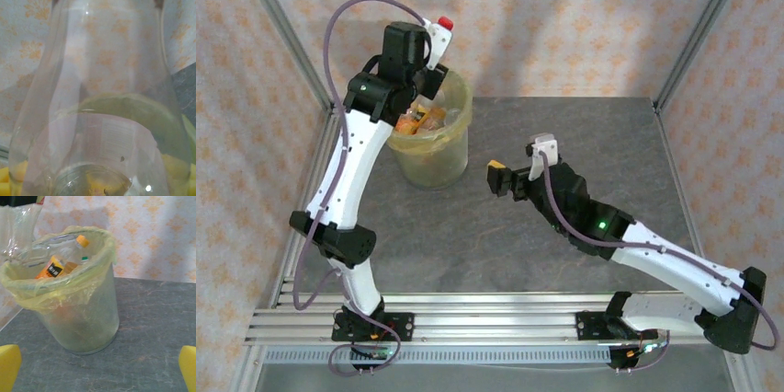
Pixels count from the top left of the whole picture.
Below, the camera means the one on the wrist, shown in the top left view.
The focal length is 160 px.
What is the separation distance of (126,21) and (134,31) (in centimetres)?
3.8

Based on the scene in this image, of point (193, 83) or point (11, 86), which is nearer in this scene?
point (11, 86)

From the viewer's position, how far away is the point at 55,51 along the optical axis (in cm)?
38.2

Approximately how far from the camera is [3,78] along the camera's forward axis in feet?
1.290

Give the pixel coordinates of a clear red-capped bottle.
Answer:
(100, 81)

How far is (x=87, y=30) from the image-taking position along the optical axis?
36.9 centimetres

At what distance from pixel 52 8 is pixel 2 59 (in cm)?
16.3

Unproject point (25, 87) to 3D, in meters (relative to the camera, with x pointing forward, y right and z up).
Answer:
(0.431, -0.199, 0.030)

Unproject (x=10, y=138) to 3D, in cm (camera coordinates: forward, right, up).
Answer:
(56.8, -31.7, -14.7)

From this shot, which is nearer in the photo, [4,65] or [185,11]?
[4,65]

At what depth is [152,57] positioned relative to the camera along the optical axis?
1.598 feet

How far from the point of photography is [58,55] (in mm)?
394

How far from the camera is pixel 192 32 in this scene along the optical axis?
0.466 metres

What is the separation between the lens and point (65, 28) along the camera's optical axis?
350 millimetres

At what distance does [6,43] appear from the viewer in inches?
13.23

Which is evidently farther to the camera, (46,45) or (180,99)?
(180,99)

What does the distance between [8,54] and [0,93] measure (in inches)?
4.97
